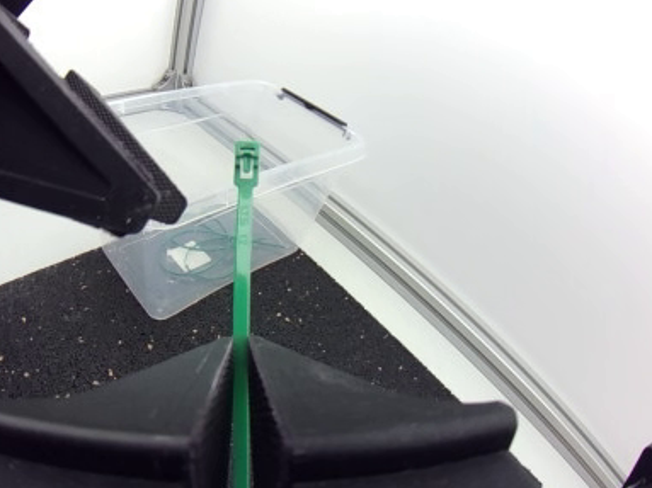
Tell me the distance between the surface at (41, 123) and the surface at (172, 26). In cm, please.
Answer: The real-world distance between the surface at (41, 123) and the surface at (172, 26) is approximately 77.6 cm.
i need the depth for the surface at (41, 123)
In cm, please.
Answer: The surface at (41, 123) has a depth from the camera of 6.9 cm.
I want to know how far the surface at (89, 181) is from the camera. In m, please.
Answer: From where the picture was taken, the surface at (89, 181) is about 0.077 m away.
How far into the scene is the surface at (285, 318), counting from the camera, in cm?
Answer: The depth of the surface at (285, 318) is 43.8 cm.
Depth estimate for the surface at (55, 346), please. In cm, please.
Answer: The distance between the lens and the surface at (55, 346) is 30.5 cm.
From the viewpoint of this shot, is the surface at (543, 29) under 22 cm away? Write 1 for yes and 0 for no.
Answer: 0
